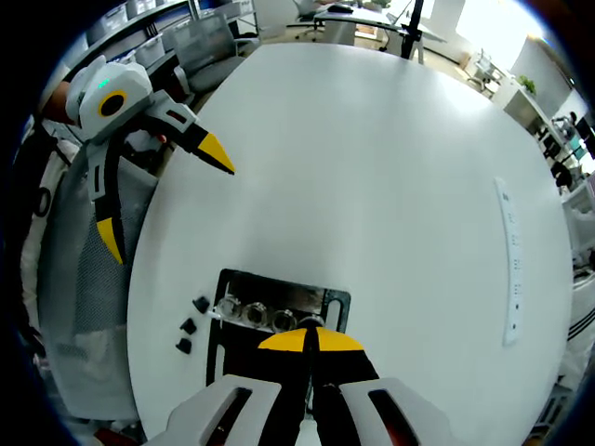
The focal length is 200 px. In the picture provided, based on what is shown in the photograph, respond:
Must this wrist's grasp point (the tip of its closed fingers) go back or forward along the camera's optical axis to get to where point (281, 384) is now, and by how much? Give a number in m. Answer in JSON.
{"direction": "back", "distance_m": 0.069}

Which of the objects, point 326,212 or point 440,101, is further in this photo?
point 440,101

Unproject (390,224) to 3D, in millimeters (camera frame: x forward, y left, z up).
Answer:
(214, -98, 13)

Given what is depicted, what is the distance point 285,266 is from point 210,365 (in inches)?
5.88

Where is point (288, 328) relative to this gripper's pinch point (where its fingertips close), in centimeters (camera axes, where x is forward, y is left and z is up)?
(1.5, 1.8, -1.0)

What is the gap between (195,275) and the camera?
0.666ft

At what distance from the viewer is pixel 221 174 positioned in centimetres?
24.0

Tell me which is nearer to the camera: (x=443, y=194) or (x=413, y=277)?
(x=413, y=277)

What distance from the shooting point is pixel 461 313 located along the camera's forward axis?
0.586ft

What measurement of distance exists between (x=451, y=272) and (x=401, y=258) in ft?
0.25

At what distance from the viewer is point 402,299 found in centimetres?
19.0

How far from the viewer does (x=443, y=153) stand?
24.6 centimetres

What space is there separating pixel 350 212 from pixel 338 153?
0.09 metres

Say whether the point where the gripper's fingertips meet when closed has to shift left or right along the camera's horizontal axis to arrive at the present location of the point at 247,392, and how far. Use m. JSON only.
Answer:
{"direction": "left", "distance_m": 0.024}

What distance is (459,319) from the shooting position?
0.18m

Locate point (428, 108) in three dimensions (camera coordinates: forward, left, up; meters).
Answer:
(0.283, -0.249, 0.260)

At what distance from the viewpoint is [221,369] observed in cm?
17.0

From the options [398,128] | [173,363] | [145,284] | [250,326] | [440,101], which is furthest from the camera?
[440,101]

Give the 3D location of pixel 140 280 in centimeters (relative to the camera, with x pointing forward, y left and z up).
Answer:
(20.1, 23.4, -6.3)

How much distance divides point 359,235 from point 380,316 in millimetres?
92

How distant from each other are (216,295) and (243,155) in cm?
18.4

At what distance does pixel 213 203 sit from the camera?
228mm

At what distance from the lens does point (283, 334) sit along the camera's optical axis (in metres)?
0.09

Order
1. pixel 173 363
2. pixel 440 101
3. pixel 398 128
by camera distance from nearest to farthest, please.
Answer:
pixel 173 363 → pixel 398 128 → pixel 440 101

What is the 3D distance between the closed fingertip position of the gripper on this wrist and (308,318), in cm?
0.6

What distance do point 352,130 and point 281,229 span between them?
181 mm

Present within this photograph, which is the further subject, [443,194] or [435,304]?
[443,194]
